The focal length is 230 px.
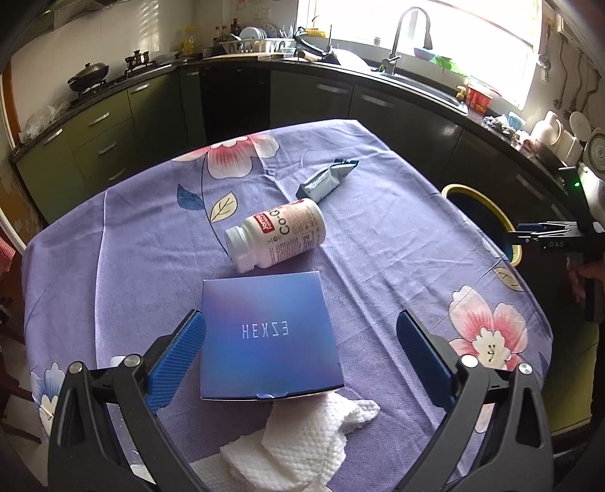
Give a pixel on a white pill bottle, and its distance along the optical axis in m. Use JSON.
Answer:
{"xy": [276, 235], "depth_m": 0.185}

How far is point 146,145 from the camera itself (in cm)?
125.7

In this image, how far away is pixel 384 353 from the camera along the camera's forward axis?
0.555ft

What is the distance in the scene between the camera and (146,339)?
0.513 feet

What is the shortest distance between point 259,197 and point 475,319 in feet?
0.942

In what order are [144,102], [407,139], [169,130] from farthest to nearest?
[169,130], [144,102], [407,139]

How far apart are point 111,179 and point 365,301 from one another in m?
1.720

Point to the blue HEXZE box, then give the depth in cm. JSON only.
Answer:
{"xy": [269, 337], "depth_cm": 12.0}

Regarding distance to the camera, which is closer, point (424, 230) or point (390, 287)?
point (390, 287)

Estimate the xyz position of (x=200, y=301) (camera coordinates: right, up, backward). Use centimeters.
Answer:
(-8.8, -4.7, -18.6)

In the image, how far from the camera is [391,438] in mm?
123

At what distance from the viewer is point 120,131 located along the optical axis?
40.31 inches

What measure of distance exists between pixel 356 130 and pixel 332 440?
449 mm

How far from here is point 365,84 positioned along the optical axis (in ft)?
2.083

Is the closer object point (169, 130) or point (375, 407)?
point (375, 407)

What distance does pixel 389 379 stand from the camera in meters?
0.155

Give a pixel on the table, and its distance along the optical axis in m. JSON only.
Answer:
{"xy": [114, 265], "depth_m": 0.194}

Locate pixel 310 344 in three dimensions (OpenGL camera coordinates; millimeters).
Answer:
(5, -52, -119)

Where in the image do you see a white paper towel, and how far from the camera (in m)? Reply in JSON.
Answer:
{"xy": [303, 447], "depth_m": 0.098}

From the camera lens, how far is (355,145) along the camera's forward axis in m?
0.367

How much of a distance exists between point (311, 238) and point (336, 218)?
74 millimetres

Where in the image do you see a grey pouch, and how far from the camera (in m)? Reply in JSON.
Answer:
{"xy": [327, 178], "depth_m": 0.278}
